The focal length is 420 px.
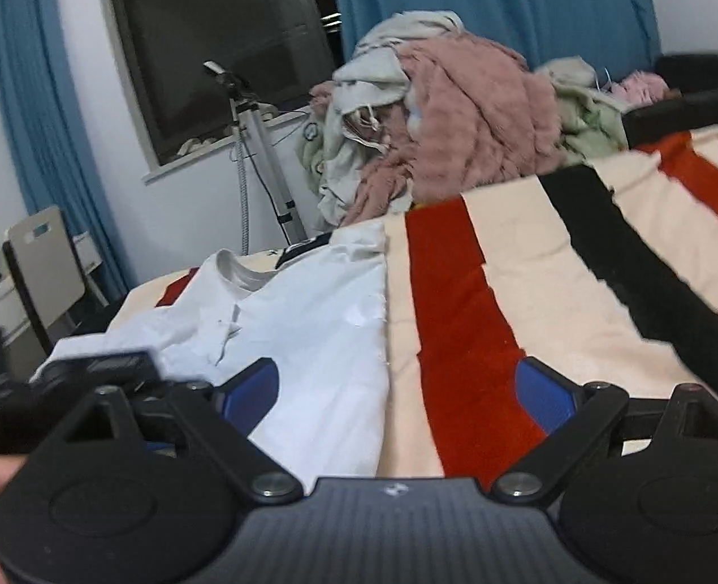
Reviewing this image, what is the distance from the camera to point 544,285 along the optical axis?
0.394 meters

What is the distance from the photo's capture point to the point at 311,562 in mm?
46

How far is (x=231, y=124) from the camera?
167.2 centimetres

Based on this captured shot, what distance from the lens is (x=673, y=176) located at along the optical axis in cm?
44.9

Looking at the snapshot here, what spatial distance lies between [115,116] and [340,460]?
6.387 ft

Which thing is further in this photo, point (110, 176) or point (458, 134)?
point (110, 176)

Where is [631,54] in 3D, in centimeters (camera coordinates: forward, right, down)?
(136.0, 120.1, -105.5)

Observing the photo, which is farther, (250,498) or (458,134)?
(458,134)

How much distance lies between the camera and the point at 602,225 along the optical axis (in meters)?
0.440

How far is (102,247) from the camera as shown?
1.709 meters

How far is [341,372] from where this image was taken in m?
0.347

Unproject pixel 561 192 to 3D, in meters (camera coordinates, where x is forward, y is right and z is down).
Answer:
(0.522, 0.278, -0.136)

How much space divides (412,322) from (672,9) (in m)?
1.901

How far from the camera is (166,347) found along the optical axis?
494mm

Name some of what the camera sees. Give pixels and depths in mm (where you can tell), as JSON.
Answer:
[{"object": "dark window", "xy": [211, 26]}, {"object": "striped blanket", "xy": [505, 275], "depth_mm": 426}]

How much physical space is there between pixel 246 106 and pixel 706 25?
1.816 metres

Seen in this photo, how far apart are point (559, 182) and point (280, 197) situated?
45.60 inches

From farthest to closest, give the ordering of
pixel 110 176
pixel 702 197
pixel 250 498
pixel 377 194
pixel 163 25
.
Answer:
1. pixel 110 176
2. pixel 163 25
3. pixel 377 194
4. pixel 702 197
5. pixel 250 498
